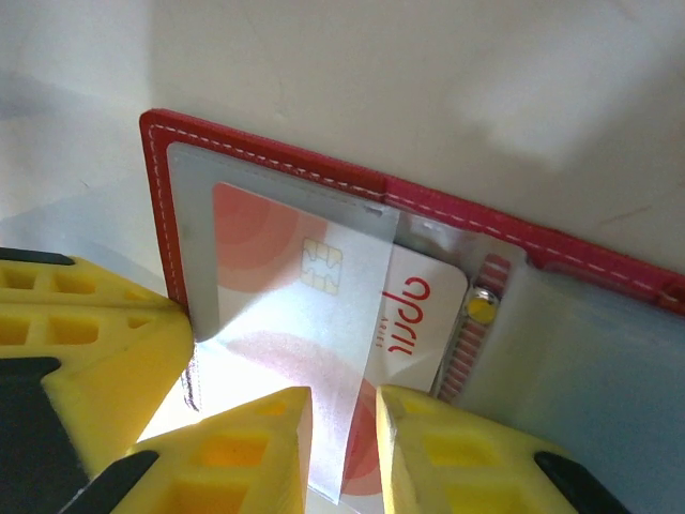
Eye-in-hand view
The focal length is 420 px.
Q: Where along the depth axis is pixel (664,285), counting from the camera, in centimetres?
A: 5.7 centimetres
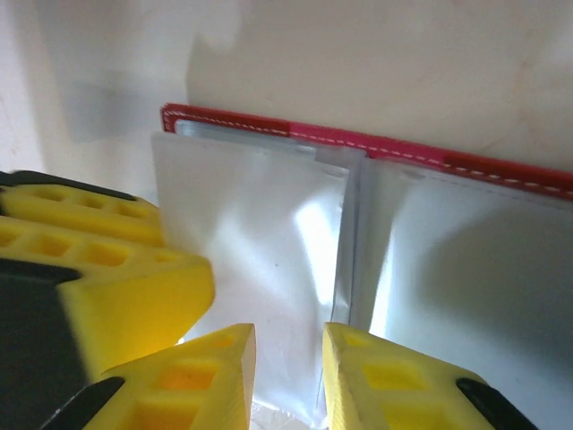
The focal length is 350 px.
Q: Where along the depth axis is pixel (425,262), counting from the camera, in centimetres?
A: 8.0 centimetres
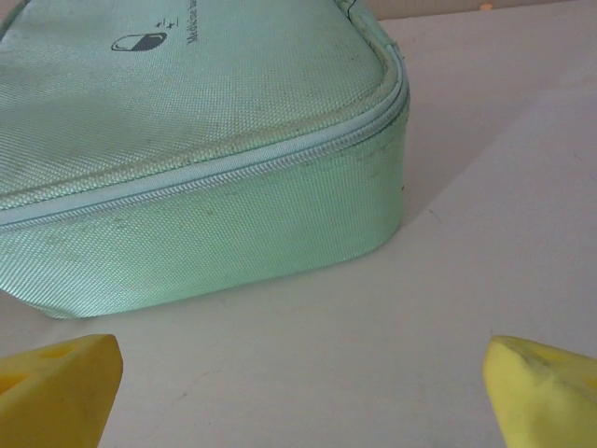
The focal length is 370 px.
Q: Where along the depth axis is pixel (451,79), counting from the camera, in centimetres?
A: 28.6 centimetres
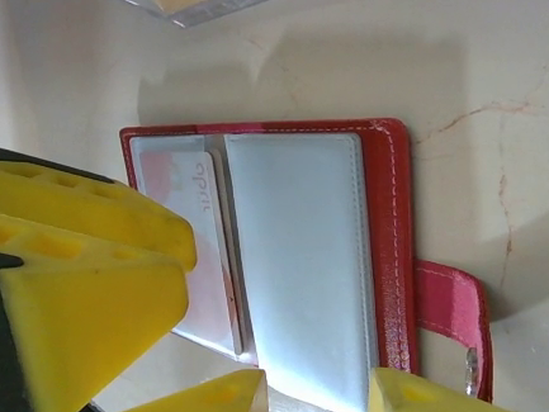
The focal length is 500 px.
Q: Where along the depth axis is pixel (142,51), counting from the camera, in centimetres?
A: 22.4 centimetres
